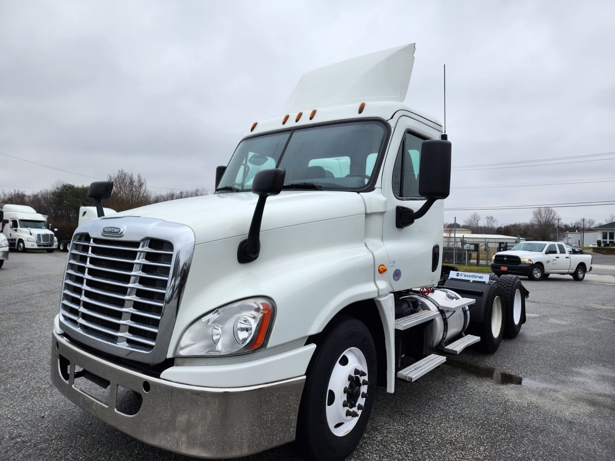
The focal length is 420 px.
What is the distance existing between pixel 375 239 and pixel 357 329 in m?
0.76

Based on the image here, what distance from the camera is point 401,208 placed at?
3.48 meters

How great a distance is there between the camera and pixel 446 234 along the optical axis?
53.0 m

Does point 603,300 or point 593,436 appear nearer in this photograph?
point 593,436

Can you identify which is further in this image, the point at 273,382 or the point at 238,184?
the point at 238,184

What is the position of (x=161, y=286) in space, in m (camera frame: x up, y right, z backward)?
(-0.30, -0.79, -2.28)

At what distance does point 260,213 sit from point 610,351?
6212 mm

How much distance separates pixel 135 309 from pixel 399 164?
7.76 ft

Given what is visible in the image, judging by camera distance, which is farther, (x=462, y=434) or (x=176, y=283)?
(x=462, y=434)

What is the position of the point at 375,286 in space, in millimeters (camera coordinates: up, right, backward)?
(-407, 501, -3088)

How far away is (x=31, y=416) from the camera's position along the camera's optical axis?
11.3 ft

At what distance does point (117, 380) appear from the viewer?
2342 millimetres

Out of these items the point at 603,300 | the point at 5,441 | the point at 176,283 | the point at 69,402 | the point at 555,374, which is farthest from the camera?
the point at 603,300

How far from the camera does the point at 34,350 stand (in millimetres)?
5312

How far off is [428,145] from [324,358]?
1.68m

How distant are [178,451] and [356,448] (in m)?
1.43

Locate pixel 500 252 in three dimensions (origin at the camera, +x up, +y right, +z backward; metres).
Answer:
(-1.05, 9.15, -19.94)

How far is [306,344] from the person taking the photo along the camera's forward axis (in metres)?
2.53

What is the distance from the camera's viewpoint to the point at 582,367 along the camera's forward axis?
5.32m

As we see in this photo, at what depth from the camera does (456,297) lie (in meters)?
5.10

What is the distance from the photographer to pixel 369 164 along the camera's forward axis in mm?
3408

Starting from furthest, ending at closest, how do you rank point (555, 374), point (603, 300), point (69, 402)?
1. point (603, 300)
2. point (555, 374)
3. point (69, 402)

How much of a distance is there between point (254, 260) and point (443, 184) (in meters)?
1.51
